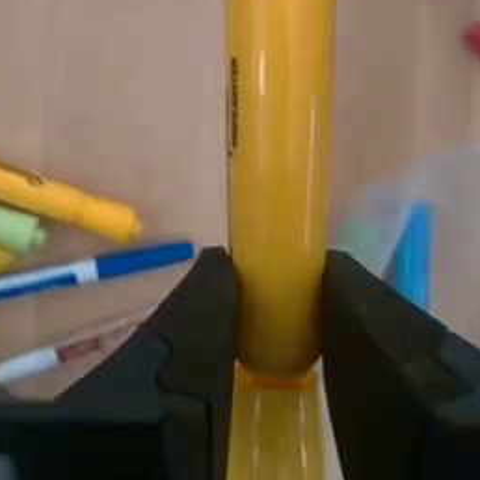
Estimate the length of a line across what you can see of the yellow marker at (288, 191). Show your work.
Physical size ~ 1.5 cm
Opposite edges: (229, 191), (324, 191)
Size in the image = 324 - 229 = 95 px
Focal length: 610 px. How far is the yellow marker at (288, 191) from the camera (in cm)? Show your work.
Distance from the camera = focal length * physical size / size in the image = 610 * 1.5 / 95 = 9.6 cm
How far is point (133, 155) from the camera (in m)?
0.291
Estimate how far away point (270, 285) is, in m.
0.097
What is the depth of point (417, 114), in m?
0.316
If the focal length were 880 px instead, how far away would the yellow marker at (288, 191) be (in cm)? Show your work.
Distance from the camera = focal length * physical size / size in the image = 880 * 1.5 / 95 = 13.9 cm
